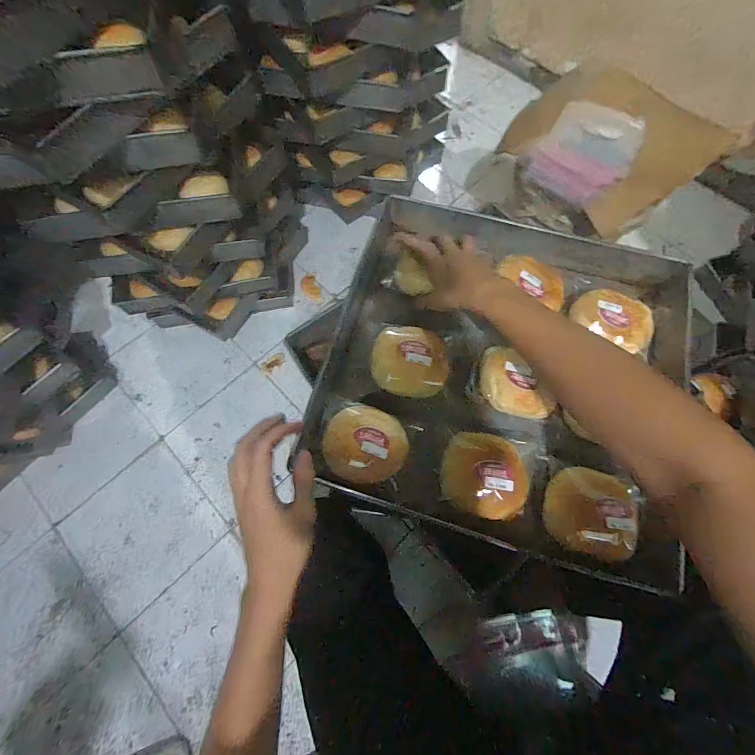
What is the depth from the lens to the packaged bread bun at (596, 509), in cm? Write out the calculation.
Edge pixels: (541, 515), (639, 515)
Real span across the line of sight ≈ 10.5 cm
Apparent span = 639 - 541 = 98 px
Focal length ≈ 360 px
Distance = focal length * real span / apparent span = 360 * 10.5 / 98 = 38.6 cm
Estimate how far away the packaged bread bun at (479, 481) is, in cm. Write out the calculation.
Edge pixels: (439, 476), (529, 476)
Real span across the line of sight ≈ 10.4 cm
Apparent span = 529 - 439 = 90 px
Distance = focal length * real span / apparent span = 360 * 10.4 / 90 = 41.6 cm
